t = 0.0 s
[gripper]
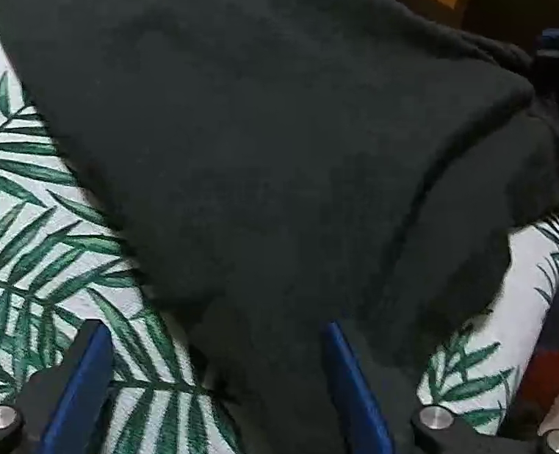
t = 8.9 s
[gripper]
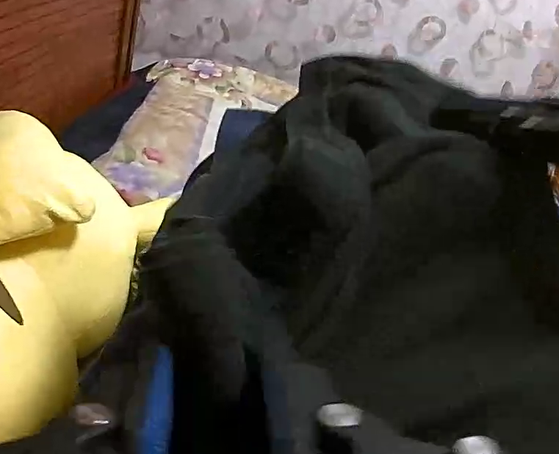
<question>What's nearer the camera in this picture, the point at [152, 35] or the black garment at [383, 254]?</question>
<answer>The black garment at [383, 254]</answer>
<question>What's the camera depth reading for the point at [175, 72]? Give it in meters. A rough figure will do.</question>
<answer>1.15 m</answer>
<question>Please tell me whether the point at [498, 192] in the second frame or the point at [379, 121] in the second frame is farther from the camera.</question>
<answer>The point at [379, 121] in the second frame</answer>
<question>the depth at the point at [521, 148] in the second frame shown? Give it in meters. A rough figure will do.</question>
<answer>0.19 m</answer>
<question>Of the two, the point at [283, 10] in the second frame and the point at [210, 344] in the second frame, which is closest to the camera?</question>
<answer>The point at [210, 344] in the second frame</answer>
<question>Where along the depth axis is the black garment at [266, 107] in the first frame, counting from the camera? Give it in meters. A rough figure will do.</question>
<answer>0.18 m</answer>
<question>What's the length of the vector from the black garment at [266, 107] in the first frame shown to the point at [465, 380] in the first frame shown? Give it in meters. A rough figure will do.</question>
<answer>0.13 m</answer>
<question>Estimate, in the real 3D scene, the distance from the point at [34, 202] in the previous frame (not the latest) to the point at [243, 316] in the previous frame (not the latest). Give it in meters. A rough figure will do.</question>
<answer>0.09 m</answer>
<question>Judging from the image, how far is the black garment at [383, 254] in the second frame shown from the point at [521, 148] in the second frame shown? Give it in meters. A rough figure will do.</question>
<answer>0.09 m</answer>
